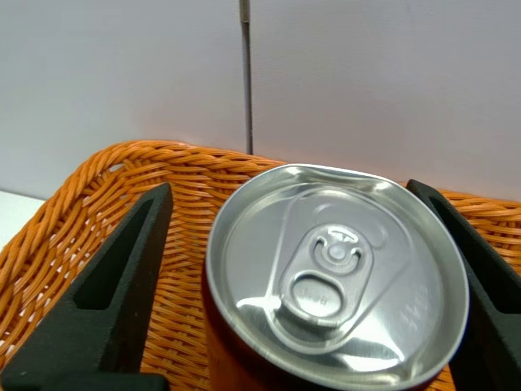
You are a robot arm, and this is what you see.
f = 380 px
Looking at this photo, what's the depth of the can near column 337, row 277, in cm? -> 7.9 centimetres
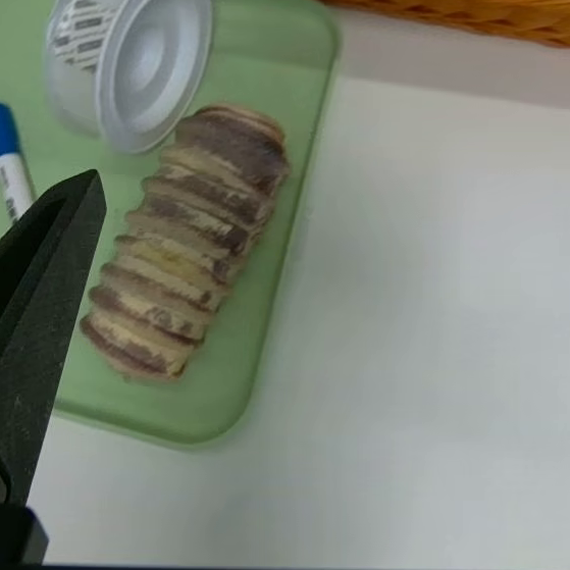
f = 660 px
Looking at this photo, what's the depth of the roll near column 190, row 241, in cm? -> 33.2 centimetres
